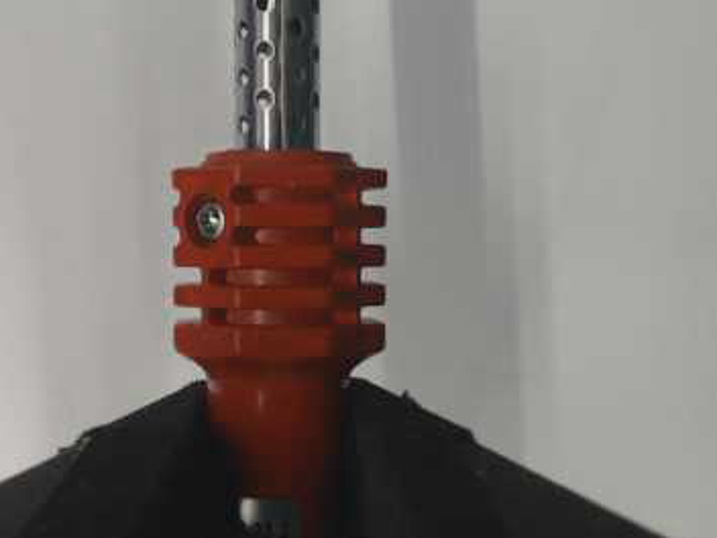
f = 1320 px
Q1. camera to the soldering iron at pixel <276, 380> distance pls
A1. About 14.8 centimetres

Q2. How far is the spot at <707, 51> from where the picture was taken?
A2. About 21.5 centimetres

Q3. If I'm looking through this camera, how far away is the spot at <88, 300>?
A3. About 20.2 centimetres

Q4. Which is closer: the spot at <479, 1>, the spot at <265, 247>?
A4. The spot at <265, 247>

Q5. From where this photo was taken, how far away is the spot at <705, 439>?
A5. About 22.6 centimetres

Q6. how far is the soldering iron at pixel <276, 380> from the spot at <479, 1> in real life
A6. About 8.5 centimetres

